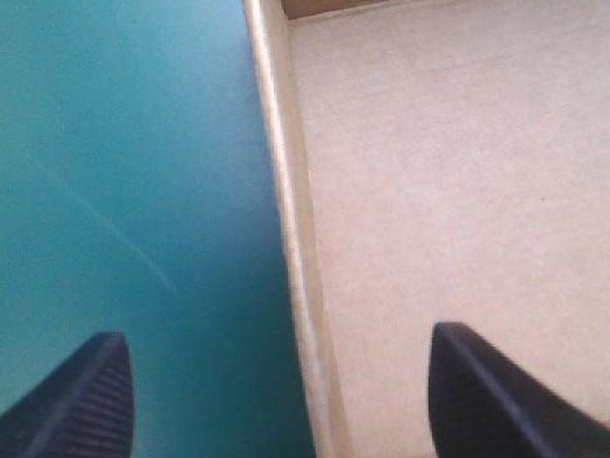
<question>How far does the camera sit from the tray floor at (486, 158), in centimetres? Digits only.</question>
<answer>24.6</answer>
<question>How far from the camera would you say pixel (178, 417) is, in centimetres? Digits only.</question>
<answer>24.9</answer>
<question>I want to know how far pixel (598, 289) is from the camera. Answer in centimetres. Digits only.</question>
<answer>24.7</answer>
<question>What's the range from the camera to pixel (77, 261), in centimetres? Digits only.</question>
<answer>25.0</answer>
